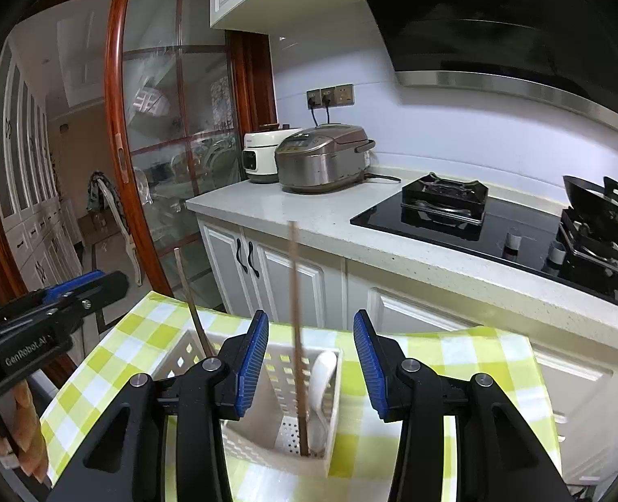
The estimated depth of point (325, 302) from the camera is 0.65 meters.
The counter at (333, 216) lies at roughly 0.60 meters from the camera.
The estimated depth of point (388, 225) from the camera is 0.51 meters.
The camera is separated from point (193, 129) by 1.06 meters.
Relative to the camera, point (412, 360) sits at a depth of 0.08 meters.
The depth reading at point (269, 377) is 0.22 meters.
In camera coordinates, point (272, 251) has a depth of 0.71 meters.
